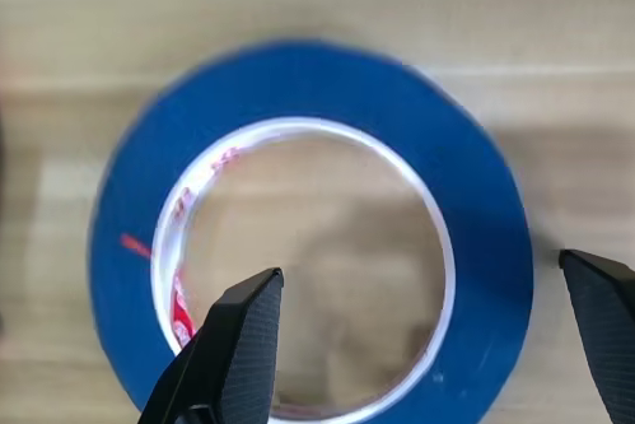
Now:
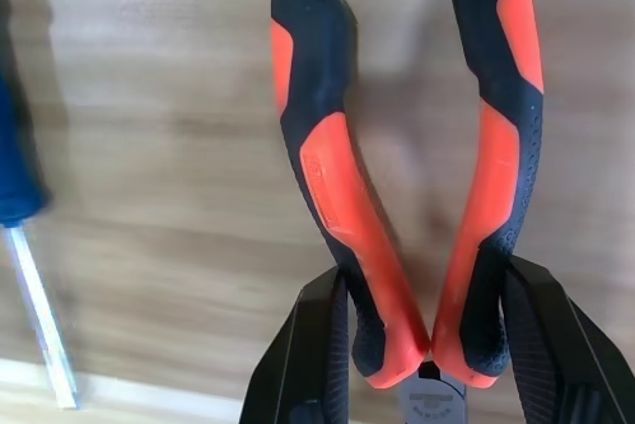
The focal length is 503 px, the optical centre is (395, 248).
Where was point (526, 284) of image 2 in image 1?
on the gripper
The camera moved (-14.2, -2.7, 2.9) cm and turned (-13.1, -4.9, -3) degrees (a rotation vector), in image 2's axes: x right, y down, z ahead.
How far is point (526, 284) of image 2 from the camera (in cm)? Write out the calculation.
Same point in image 1: it moves with the camera, so can't triangulate
Depth ~ 10.6 cm
